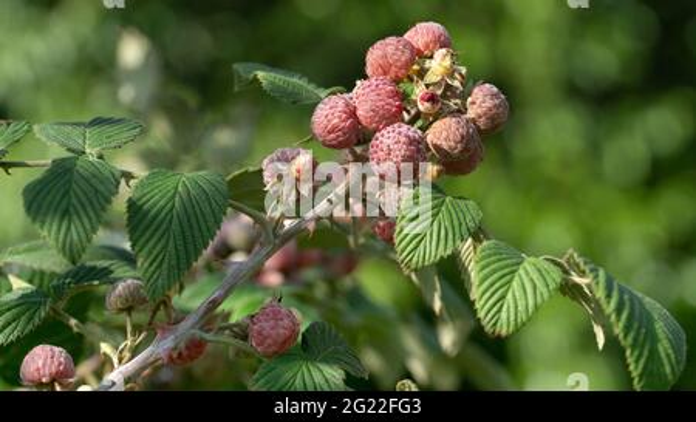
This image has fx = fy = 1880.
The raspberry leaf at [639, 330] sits 453 mm from the camera.
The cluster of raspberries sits 502 mm from the camera.
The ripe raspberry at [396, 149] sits 475 mm from the camera.
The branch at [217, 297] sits 458 mm from the camera.
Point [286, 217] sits 479 mm from the camera.
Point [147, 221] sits 465 mm from the camera.
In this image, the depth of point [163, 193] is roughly 471 mm.
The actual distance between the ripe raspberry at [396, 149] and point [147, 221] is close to 65 mm.
